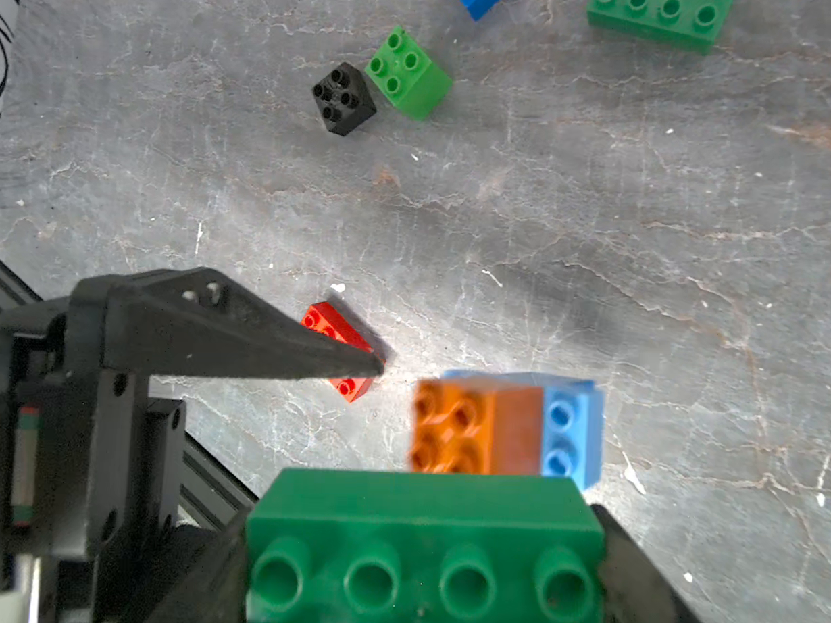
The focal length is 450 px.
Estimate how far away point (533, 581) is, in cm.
7.9
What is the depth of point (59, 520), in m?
0.116
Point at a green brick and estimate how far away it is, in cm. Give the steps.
Position in the image: (413, 574)
Edge pixels: (250, 573), (596, 573)
Span in pixels = 596 - 250 = 346 px
Real span: about 6.1 cm
Depth = focal length * real span / span in pixels = 450 * 6.1 / 346 = 7.9 cm
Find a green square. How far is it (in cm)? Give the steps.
Position in the image: (413, 82)
Edge pixels: (380, 48), (436, 105)
Span in pixels = sqrt((436 - 380)^2 + (105 - 48)^2) = 80 px
Real span: about 4.6 cm
Depth = focal length * real span / span in pixels = 450 * 4.6 / 80 = 25.9 cm
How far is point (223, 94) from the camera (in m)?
0.370
